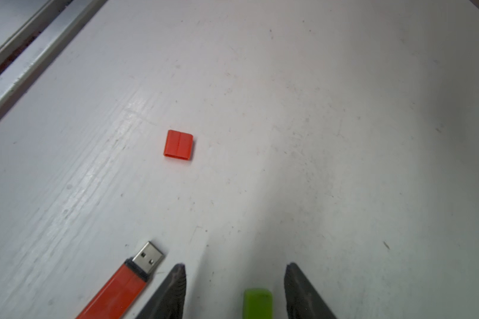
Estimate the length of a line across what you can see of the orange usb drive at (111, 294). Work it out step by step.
Actual size ≈ 1.7 cm
Edge pixels: (103, 287), (127, 308)
Size in pixels = √((127 − 103)² + (308 − 287)²) = 32 px
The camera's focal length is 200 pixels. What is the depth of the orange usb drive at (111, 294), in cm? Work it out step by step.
Distance from the camera = focal length × actual size / size in pixels = 200 × 1.7 / 32 = 10.6 cm
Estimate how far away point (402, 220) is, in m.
0.189
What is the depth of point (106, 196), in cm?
12.2
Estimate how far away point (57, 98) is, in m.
0.125
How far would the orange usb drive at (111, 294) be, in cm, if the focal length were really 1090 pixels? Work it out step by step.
Distance from the camera = focal length × actual size / size in pixels = 1090 × 1.7 / 32 = 57.9 cm
